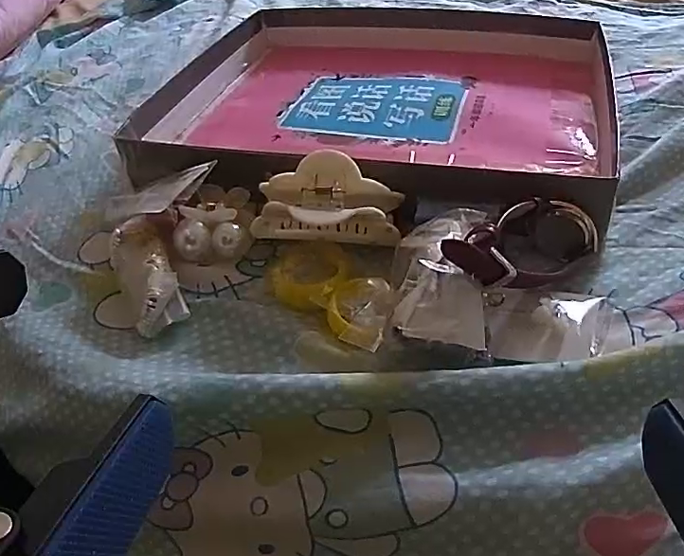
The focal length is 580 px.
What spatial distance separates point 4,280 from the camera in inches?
5.76

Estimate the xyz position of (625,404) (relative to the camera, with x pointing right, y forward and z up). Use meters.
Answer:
(0.109, 0.204, -0.051)

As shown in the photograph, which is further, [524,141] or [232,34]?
[232,34]

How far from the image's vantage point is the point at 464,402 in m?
0.213

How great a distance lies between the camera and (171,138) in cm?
40.5

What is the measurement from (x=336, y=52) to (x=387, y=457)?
1.226 ft

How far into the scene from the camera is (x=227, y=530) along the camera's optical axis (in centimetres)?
22.5

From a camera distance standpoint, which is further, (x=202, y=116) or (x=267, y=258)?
(x=202, y=116)

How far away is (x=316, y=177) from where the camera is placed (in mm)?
275

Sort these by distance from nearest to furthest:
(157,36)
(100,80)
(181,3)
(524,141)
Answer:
(524,141) < (100,80) < (157,36) < (181,3)

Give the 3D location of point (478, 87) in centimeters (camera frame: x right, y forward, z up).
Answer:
(10.0, 40.5, 14.1)

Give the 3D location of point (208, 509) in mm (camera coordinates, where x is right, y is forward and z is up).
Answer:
(-58, 227, -97)

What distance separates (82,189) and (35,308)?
4.22 inches

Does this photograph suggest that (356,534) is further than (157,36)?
No

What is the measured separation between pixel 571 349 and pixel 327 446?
10.7 cm

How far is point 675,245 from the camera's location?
271mm

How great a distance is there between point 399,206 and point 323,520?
0.158 metres

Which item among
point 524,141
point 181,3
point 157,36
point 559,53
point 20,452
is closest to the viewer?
point 20,452

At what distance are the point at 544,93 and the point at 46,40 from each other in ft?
2.029

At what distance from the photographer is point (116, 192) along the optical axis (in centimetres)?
37.8

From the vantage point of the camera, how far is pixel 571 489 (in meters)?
0.180

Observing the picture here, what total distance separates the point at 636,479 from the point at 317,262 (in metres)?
0.178

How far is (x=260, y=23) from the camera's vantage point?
49.1 cm
